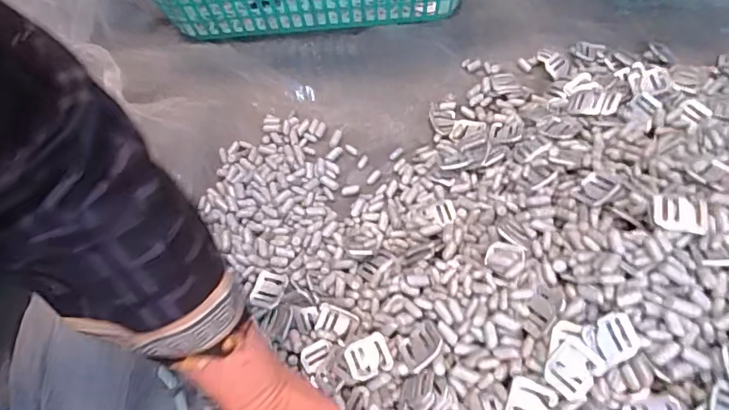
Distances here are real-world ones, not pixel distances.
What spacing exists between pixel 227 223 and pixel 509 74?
1.157ft

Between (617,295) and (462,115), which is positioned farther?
(462,115)

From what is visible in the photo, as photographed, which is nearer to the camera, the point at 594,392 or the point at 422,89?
the point at 594,392

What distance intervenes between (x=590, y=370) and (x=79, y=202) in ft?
1.037

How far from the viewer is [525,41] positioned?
0.596 metres

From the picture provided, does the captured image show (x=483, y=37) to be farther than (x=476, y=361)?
Yes

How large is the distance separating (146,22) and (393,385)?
561 mm

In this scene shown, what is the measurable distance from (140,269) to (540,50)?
49.8 cm

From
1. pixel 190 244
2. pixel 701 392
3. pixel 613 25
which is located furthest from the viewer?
pixel 613 25

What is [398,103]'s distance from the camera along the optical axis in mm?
577

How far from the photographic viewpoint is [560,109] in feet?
1.688

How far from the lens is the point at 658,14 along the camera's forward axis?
0.587 meters

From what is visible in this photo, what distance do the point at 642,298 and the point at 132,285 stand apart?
32.6 centimetres

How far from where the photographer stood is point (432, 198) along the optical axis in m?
0.499

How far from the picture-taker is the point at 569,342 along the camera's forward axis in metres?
0.335

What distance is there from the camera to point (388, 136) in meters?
0.562

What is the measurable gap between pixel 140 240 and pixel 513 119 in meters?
0.390

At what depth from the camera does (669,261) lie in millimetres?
350

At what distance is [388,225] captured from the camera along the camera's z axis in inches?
19.36

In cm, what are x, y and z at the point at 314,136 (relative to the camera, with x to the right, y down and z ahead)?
(-5.5, -7.5, 55.8)

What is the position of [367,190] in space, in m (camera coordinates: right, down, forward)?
(0.003, -0.015, 0.524)

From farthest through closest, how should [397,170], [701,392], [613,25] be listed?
[613,25] > [397,170] > [701,392]

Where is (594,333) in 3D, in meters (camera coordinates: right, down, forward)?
(0.154, 0.086, 0.338)
